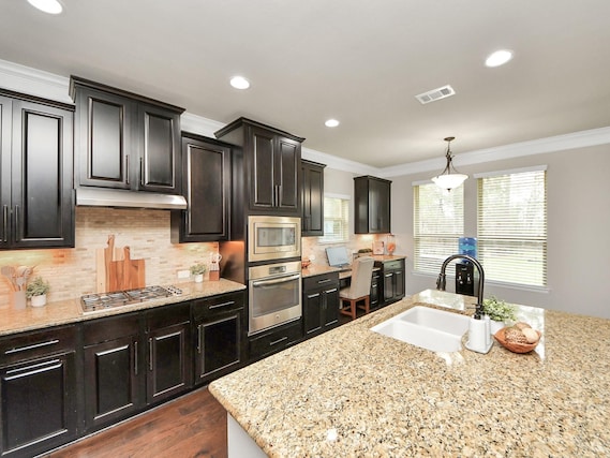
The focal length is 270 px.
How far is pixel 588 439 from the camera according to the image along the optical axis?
75cm

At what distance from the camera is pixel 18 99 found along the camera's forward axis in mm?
1891

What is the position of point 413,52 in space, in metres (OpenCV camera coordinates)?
(0.78, -1.27, 1.93)

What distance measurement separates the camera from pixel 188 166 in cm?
271

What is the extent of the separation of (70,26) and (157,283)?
6.97 feet

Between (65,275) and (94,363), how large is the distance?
2.76 feet

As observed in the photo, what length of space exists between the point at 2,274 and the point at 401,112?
3.77 m

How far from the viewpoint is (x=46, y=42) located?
183 cm

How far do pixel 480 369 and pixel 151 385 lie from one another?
2.36 m

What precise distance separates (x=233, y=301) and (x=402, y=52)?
256cm

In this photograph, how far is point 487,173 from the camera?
4403 mm

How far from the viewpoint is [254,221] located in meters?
2.87

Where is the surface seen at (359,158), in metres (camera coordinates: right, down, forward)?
(1.01, -1.29, 4.95)

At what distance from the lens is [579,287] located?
144 inches

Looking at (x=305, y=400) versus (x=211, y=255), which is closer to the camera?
(x=305, y=400)

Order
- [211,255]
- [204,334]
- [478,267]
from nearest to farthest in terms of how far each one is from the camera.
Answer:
[478,267] < [204,334] < [211,255]

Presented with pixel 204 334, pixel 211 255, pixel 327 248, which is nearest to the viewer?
pixel 204 334

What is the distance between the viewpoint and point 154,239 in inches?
110

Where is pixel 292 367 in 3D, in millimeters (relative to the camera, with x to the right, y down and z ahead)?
(-55, 596, 1165)

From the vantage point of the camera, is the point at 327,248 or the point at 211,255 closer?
the point at 211,255

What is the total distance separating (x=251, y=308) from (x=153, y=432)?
3.92 ft

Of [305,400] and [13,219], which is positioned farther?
[13,219]

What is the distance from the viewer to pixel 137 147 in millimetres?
2334
